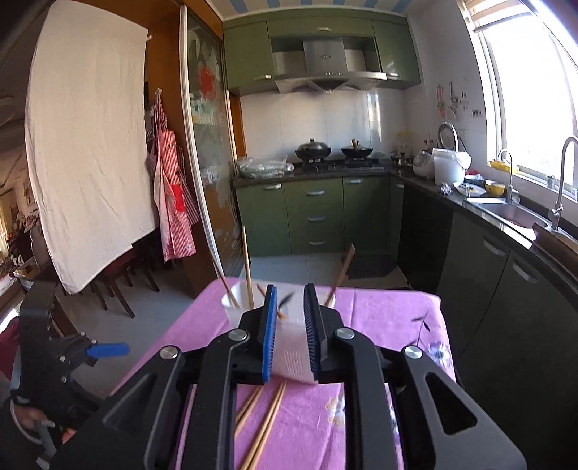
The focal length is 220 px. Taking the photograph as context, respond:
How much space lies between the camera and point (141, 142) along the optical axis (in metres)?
1.035

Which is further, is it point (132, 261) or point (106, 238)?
point (132, 261)

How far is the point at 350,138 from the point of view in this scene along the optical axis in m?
2.020

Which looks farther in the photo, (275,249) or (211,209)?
(275,249)

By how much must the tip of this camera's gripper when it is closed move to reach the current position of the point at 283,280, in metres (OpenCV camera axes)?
(-0.032, 0.306, 1.686)

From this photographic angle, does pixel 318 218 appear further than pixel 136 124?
Yes

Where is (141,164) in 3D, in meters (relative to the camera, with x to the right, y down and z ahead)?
(-0.865, -0.442, 1.064)

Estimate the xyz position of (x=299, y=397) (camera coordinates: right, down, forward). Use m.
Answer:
(0.019, 0.246, 0.281)

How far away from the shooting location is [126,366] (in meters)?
1.005

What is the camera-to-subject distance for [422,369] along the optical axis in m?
0.054

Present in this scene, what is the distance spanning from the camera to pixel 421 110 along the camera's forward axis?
5.159 ft

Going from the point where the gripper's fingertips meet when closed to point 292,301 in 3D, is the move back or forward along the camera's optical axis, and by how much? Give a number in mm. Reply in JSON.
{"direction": "forward", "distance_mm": 159}

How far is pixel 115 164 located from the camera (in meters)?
0.841

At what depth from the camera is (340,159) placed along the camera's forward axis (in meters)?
2.039

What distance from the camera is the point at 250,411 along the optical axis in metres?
0.261

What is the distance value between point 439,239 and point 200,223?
53.99 inches

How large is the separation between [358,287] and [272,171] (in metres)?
1.161

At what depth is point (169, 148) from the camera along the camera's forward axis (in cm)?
109.3

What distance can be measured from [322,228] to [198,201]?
1063mm

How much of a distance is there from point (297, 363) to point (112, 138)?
1.254 metres

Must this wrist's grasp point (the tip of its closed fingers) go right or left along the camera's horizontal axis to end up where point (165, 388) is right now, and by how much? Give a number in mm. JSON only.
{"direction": "left", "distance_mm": 38}

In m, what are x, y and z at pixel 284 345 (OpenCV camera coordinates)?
(-0.003, 0.136, 0.263)

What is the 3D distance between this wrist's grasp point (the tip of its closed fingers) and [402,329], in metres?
0.359

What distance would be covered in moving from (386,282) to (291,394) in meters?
1.495

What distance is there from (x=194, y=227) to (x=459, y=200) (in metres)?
1.467

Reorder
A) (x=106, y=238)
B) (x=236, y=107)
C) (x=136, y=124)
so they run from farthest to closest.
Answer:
1. (x=236, y=107)
2. (x=136, y=124)
3. (x=106, y=238)

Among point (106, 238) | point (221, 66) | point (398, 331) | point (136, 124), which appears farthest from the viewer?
point (221, 66)
